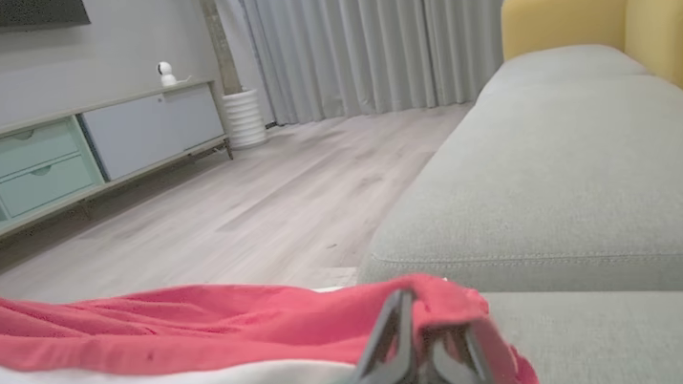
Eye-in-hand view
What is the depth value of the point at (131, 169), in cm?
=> 254.3 cm
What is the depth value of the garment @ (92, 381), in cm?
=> 15.5 cm
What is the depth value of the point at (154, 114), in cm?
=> 271.5 cm
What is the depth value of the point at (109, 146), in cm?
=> 245.0 cm
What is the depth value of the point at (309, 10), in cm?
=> 395.7 cm
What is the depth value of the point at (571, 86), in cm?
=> 119.4 cm
